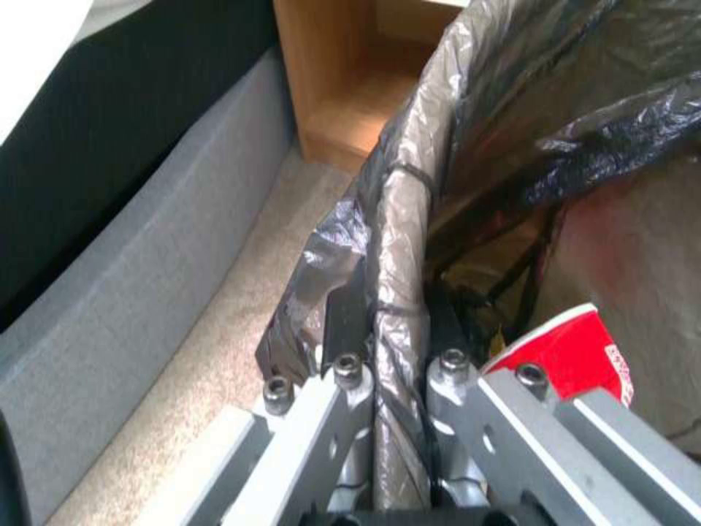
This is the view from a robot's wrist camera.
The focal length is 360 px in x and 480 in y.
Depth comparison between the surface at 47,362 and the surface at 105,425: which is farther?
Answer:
The surface at 105,425.
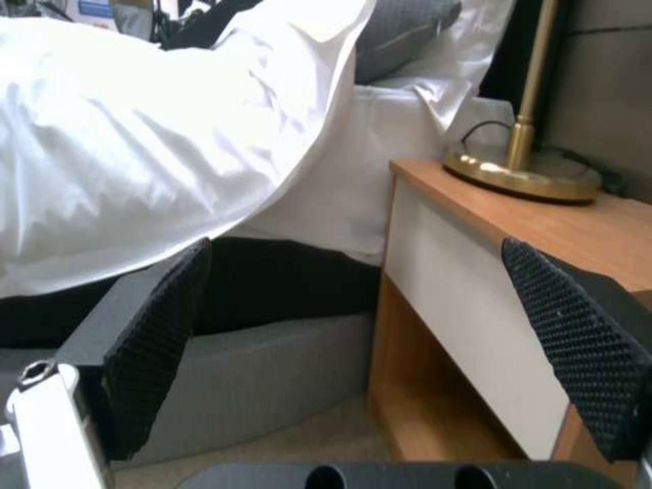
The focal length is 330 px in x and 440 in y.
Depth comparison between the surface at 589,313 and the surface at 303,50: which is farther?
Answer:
The surface at 303,50.
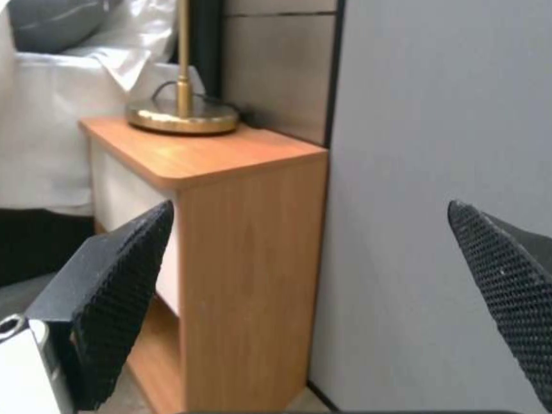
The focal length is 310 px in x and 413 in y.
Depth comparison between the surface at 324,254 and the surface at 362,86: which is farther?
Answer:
The surface at 324,254.
